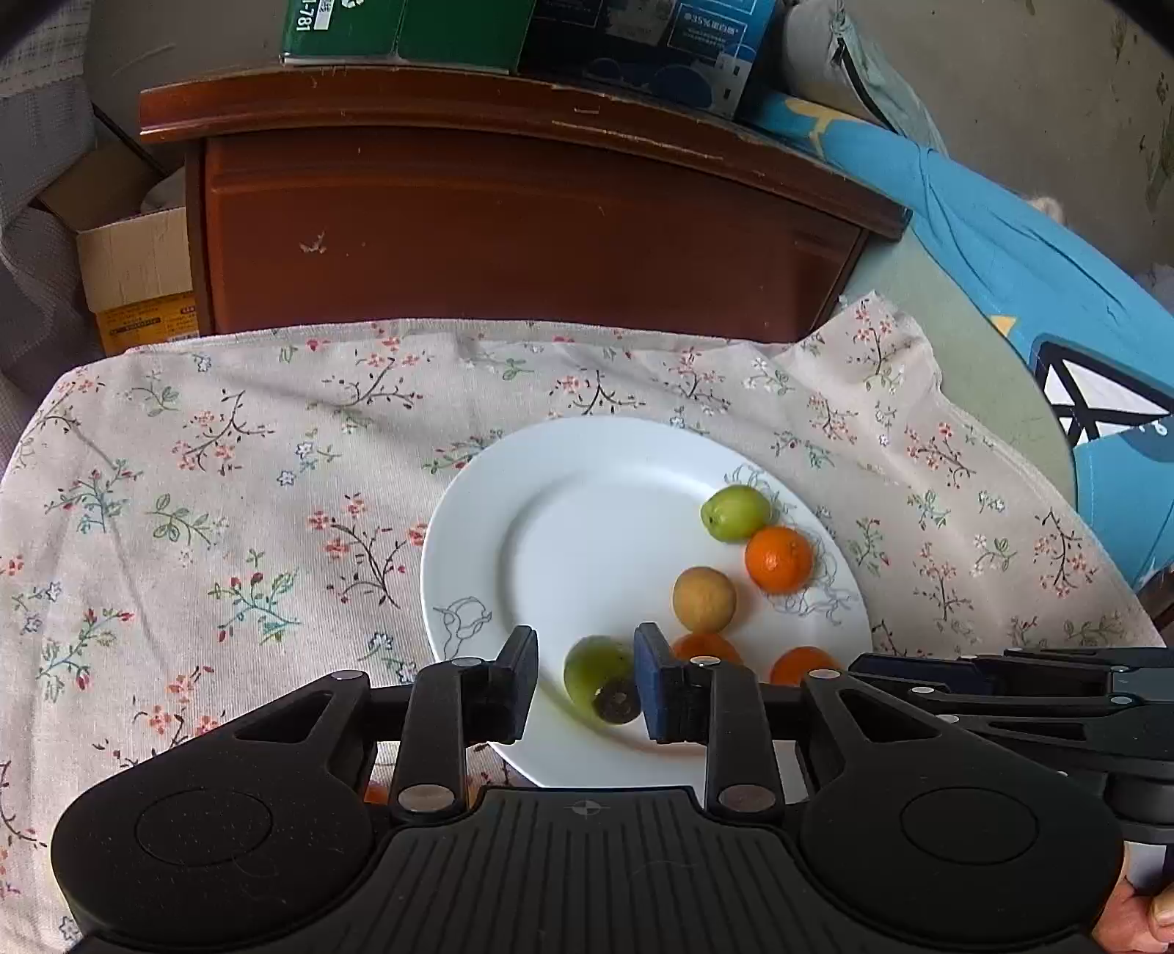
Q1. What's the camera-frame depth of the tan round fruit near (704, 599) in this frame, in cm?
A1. roughly 21.1 cm

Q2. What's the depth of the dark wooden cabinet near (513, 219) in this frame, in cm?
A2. roughly 27.1 cm

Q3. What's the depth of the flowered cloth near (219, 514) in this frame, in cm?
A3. roughly 20.2 cm

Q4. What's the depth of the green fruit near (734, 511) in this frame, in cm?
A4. roughly 24.9 cm

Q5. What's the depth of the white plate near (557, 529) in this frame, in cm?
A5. roughly 24.1 cm

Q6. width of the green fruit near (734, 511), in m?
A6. roughly 0.033 m

